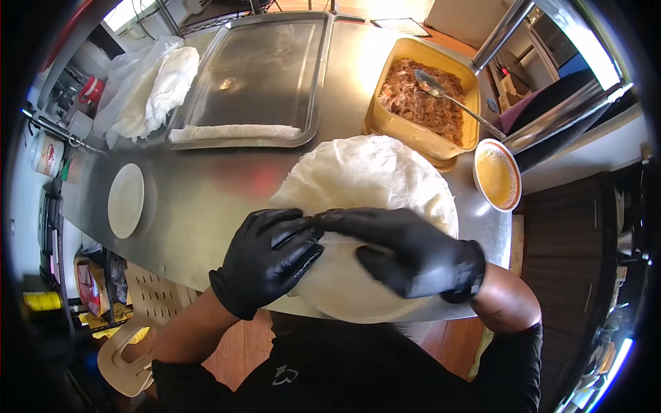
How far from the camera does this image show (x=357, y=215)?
0.19 meters

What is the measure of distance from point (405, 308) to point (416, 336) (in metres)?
0.30

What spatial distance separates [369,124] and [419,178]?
0.11 meters

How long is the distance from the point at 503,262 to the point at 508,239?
4.7 centimetres

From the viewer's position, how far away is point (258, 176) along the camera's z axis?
434 millimetres

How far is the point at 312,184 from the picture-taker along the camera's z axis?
0.868ft

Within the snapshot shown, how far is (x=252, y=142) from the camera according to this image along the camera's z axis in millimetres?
300

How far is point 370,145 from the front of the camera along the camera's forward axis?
26.9 cm

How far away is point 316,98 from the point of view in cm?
29.6

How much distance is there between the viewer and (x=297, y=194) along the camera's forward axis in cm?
26.3

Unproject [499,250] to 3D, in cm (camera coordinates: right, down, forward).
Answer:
(30.3, 7.4, 29.0)

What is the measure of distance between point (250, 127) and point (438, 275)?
30.6cm

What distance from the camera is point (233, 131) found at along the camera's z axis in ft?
0.93

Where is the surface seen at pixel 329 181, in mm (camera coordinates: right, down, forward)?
(-3, -35, 268)

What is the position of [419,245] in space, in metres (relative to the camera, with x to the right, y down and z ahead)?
(0.072, 0.031, 0.165)

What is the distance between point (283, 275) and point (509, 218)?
1.317 feet

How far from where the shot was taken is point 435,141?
250 mm

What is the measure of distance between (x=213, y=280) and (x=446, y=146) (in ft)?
1.10
